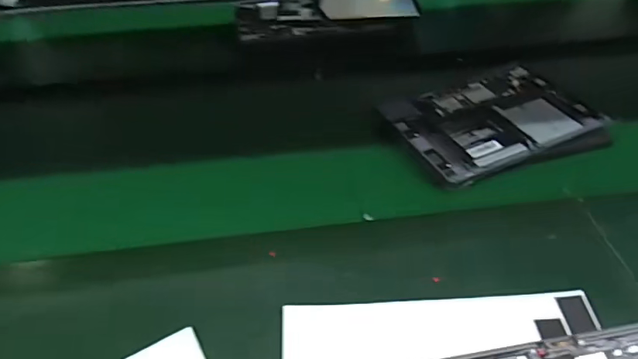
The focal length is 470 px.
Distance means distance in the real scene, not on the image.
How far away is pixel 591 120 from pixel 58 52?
3.378 feet

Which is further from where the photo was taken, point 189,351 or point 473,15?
point 473,15

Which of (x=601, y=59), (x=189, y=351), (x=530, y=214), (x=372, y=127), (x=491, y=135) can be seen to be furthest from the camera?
(x=601, y=59)

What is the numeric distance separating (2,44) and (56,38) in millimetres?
100

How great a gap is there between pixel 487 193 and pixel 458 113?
0.445ft

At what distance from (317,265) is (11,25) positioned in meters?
0.910

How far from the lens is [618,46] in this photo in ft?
3.185

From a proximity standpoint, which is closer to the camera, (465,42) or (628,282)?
(628,282)

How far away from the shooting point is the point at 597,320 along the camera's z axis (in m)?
0.403

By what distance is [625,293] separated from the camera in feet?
1.367

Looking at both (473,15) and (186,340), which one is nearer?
(186,340)

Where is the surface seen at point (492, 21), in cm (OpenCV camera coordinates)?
(43.0, -39.2, 115.6)

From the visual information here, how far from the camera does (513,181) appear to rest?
52.9 cm

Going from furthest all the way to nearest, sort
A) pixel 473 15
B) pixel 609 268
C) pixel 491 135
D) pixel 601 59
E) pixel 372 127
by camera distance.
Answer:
pixel 473 15 → pixel 601 59 → pixel 372 127 → pixel 491 135 → pixel 609 268

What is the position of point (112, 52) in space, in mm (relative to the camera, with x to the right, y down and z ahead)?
(-474, -291, 1073)

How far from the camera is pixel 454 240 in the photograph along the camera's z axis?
473 mm

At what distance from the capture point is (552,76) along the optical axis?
110.2 cm

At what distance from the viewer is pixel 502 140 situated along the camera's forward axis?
566 millimetres

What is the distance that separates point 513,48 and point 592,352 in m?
0.987

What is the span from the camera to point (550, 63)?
3.621 feet

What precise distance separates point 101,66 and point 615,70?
1129 mm

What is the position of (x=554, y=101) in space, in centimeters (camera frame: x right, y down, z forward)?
(31.8, -10.5, 63.0)

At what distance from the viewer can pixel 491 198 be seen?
0.514m
